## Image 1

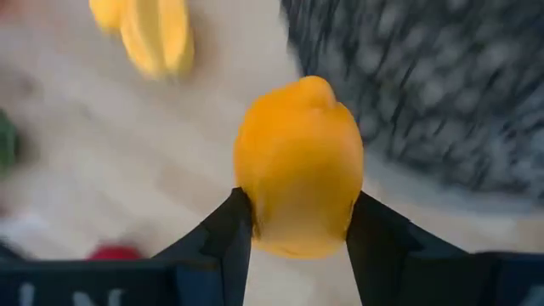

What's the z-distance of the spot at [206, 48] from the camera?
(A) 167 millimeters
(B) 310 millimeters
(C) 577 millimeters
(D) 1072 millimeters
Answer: B
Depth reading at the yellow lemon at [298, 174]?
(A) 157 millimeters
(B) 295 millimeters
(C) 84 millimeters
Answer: C
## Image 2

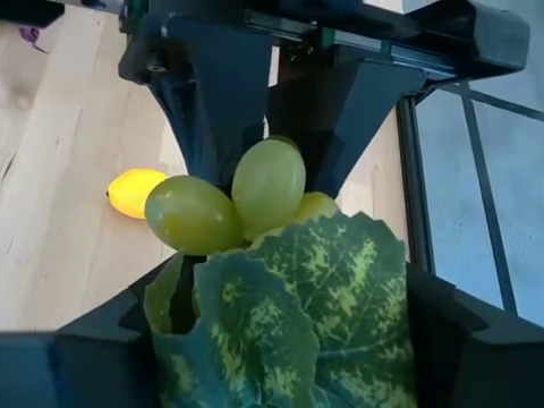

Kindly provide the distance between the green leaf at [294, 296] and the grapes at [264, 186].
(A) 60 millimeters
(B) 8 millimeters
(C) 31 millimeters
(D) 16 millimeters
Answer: C
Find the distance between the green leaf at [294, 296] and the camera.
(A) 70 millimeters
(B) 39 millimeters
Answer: A
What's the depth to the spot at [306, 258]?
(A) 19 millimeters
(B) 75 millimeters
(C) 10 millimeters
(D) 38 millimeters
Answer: B
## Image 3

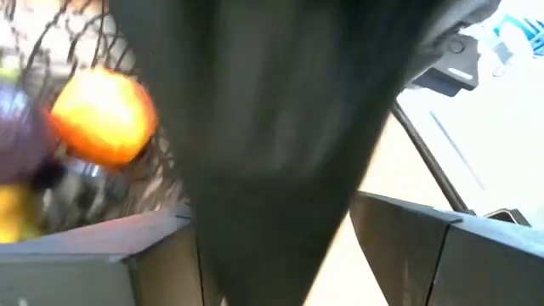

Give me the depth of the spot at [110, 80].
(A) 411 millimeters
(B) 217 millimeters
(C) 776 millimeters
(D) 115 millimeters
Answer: B
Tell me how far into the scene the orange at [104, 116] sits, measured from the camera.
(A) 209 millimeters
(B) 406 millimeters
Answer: A
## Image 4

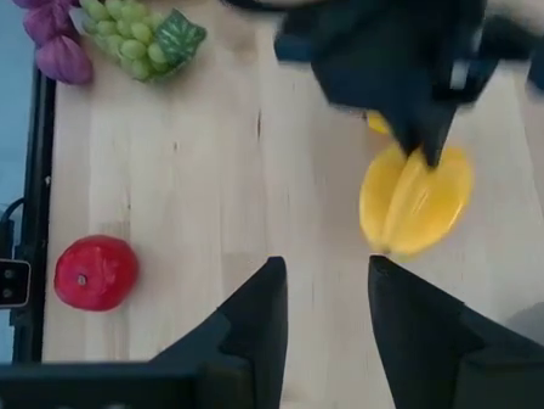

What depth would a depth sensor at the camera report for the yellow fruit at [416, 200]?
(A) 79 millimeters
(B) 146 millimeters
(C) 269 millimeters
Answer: C
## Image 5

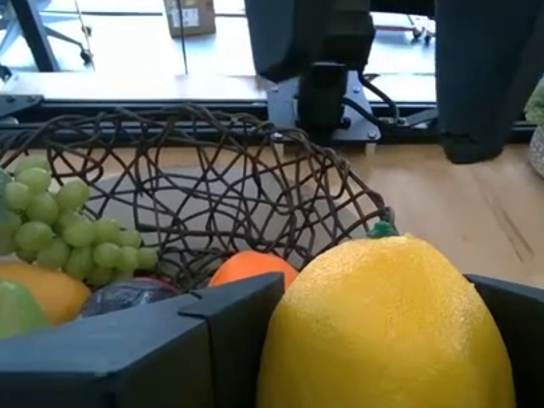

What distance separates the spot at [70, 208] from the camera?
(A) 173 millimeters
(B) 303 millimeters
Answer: B
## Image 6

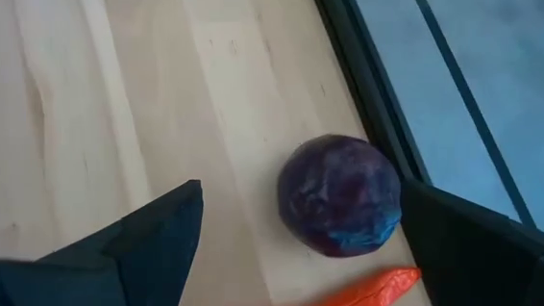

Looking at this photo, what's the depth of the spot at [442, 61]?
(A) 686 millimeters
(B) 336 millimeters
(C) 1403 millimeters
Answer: C
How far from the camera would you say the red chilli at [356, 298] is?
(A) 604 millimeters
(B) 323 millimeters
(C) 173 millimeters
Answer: C
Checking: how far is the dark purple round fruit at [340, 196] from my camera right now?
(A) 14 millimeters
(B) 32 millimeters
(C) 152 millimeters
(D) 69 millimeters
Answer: C
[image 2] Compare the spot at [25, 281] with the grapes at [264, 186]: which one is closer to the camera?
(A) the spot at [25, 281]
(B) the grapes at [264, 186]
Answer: B
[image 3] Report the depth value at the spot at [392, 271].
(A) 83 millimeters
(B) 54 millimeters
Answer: A
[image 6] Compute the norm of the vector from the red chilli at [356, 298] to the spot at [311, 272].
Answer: 28 millimeters
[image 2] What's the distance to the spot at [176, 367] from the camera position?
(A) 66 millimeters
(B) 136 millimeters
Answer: A
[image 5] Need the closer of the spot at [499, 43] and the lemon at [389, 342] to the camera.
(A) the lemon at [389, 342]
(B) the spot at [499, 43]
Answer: A
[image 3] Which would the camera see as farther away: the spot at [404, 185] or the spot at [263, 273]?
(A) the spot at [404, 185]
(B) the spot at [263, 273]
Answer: A
